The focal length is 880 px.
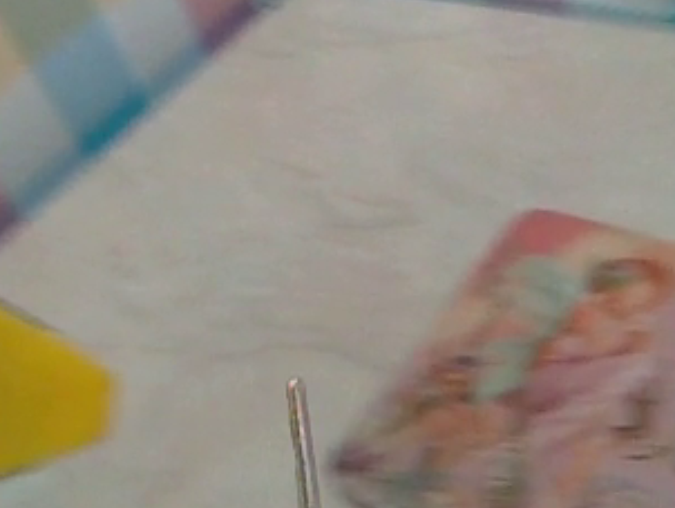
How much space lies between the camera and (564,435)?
0.356 metres

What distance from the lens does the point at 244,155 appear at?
715 millimetres

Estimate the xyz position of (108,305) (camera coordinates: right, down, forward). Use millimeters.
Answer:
(-166, 37, 632)

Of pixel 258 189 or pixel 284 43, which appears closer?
pixel 258 189

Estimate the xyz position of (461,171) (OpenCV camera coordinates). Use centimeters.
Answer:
(8.7, -5.8, 62.0)

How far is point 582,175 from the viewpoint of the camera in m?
0.580

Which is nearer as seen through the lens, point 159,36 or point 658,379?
point 658,379

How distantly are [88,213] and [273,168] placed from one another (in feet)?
0.536

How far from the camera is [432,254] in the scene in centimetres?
57.1

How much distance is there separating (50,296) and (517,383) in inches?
16.10

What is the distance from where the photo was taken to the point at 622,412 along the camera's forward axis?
0.355m

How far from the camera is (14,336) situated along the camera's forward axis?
199 millimetres

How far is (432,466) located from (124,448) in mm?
243

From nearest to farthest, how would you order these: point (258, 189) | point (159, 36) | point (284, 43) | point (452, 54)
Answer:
point (258, 189)
point (452, 54)
point (284, 43)
point (159, 36)

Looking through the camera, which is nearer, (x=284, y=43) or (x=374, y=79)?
(x=374, y=79)

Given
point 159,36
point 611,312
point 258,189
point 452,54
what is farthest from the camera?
point 159,36

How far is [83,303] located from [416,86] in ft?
1.018

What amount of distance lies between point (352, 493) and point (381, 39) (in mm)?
504

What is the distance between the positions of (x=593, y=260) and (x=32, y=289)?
1.446 ft

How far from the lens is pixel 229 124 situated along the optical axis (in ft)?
2.468

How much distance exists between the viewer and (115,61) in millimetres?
852

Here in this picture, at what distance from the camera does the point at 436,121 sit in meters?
0.666

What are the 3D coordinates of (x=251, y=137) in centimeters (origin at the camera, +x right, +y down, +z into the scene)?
(-7.1, -9.6, 72.7)
